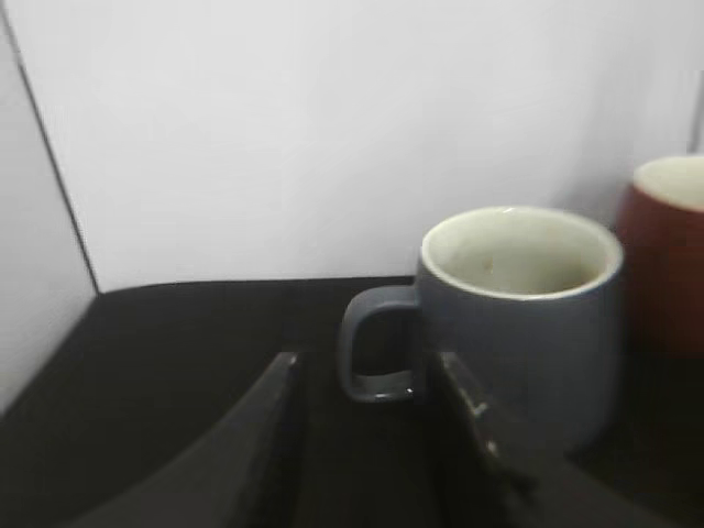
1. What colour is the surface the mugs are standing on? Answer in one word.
Black
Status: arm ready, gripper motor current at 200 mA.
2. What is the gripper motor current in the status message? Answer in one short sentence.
The gripper motor current is 200 mA.
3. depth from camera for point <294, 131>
33.5cm
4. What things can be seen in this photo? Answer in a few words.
Two mugs on a dark surface, gripper fingers
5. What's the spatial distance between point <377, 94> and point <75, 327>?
24.1cm
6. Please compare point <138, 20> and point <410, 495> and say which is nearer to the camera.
Point <410, 495>
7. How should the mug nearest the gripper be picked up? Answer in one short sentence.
Grip it gently by its handle and keep it upright.
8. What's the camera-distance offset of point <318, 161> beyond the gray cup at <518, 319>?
15.4cm
